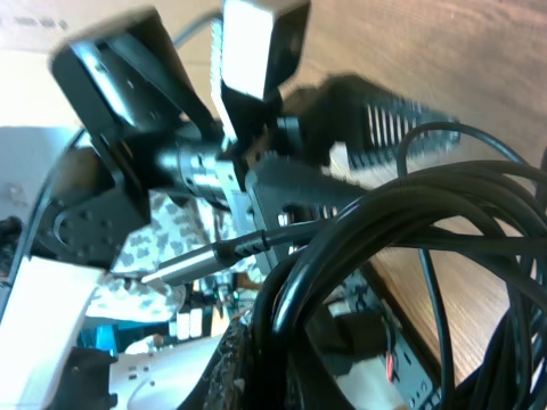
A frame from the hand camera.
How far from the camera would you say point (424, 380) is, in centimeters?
Around 42.5 centimeters.
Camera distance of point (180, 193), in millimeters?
252 millimeters, roughly.
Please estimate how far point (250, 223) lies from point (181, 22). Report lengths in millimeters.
Straight line: 642 millimeters.
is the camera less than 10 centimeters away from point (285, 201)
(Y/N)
N
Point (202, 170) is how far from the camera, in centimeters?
It's about 22.8 centimeters away.
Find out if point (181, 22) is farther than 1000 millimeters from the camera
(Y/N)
N
